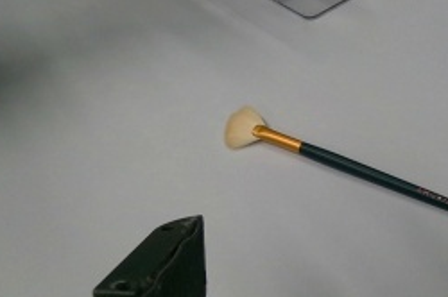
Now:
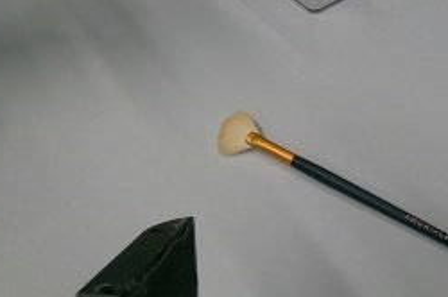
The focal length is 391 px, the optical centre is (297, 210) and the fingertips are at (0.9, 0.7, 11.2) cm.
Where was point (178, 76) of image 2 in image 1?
[181, 80]
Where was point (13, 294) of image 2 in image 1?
[21, 296]
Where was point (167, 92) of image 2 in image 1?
[172, 95]
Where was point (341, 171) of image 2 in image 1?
[349, 154]
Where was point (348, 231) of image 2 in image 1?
[361, 210]
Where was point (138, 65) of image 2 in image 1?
[142, 71]
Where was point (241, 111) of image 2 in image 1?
[246, 106]
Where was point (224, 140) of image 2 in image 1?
[231, 134]
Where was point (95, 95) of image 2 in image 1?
[101, 101]
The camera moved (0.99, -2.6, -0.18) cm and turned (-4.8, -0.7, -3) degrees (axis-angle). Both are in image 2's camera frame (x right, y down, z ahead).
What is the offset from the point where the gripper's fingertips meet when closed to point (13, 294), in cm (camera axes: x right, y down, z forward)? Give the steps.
Match in image 1: (21, 296)
Lens distortion: small
Corrected for the turn = (21, 296) rotated by (4.8, 0.7, 3) degrees = (28, 248)
Disparity in y = 248 - 294 = -46 px
Pixels from centre = 248 - 210 = 38 px
Depth = (focal length × move down - pixels from centre × move ahead) / disparity = (391 × (-2.6) - 38 × (-0.18)) / (-46) = (-1016.6 - (-6.84)) / (-46) = -1009.76 / (-46) = 22.0 cm
Right of the camera = (x - centre x) × depth / focal length = (13 - 297) × 22.0 / 391 = -16.0 cm
Down from the camera = (y - centre y) × depth / focal length = (294 - 210) × 22.0 / 391 = 4.7 cm
Offset = (right, down, depth) - fingertips = (-16.0, 4.7, 22.0) - (0.9, 0.7, 11.2) = (-16.9, 4.0, 10.8) cm
Between the fingers? no
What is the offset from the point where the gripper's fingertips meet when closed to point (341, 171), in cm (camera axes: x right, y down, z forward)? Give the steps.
Match in image 1: (349, 154)
Lens distortion: small
Corrected for the turn = (349, 154) rotated by (4.8, 0.7, 3) degrees = (358, 123)
Disparity in y = 123 - 171 = -48 px
Pixels from centre = 123 - 210 = -87 px
Depth = (focal length × move down - pixels from centre × move ahead) / disparity = (391 × (-2.6) - (-87) × (-0.18)) / (-48) = (-1016.6 - 15.66) / (-48) = -1032.26 / (-48) = 21.5 cm
Right of the camera = (x - centre x) × depth / focal length = (341 - 297) × 21.5 / 391 = 2.4 cm
Down from the camera = (y - centre y) × depth / focal length = (171 - 210) × 21.5 / 391 = -2.1 cm
Offset = (right, down, depth) - fingertips = (2.4, -2.1, 21.5) - (0.9, 0.7, 11.2) = (1.5, -2.8, 10.3) cm
Between the fingers? no
